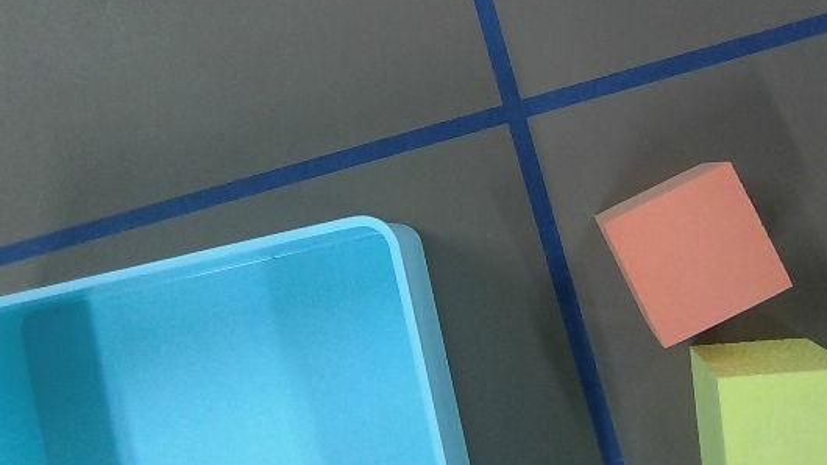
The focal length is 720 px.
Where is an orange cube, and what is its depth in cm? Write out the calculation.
Position in the image: (695, 255)
Edges: (628, 283), (758, 218)
Size in pixels = sqrt((758 - 628)^2 + (283 - 218)^2) = 145 px
Physical size: about 6.3 cm
Distance = focal length * physical size / size in pixels = 720 * 6.3 / 145 = 31.3 cm
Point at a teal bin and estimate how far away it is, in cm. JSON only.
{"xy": [269, 372], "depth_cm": 37.6}
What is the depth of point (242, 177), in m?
0.39
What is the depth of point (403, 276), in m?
0.28
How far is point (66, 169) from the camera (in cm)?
39.1
